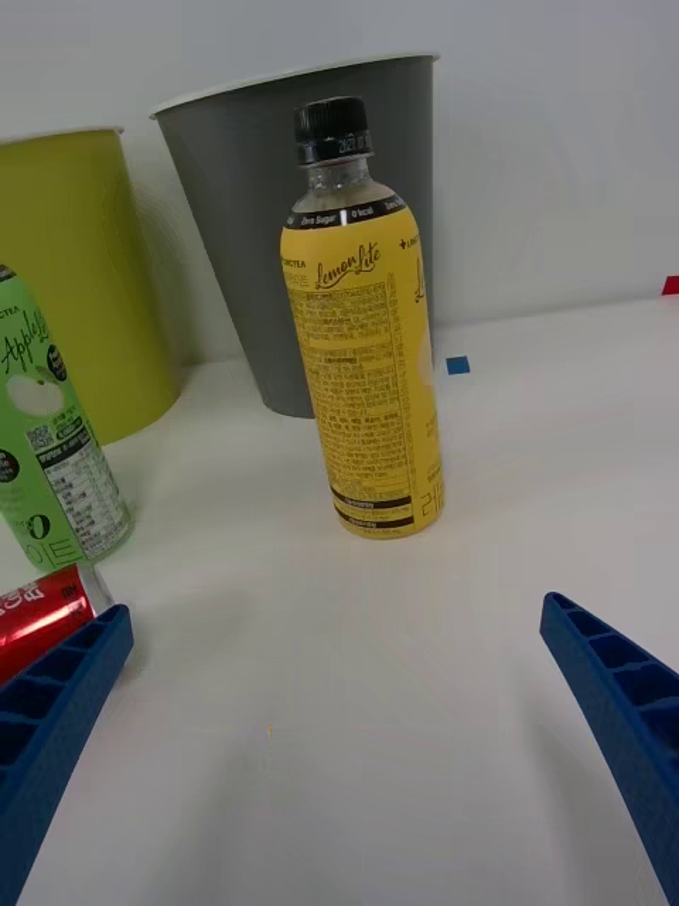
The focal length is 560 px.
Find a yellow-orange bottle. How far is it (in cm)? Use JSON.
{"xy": [352, 265], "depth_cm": 22.6}
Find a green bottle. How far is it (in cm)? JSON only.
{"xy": [55, 486], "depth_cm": 29.6}
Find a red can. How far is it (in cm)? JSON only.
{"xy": [31, 620], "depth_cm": 22.4}
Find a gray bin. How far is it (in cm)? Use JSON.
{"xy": [236, 164], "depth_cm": 33.8}
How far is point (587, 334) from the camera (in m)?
0.498
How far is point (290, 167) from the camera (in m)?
0.331
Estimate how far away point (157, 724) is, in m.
0.226
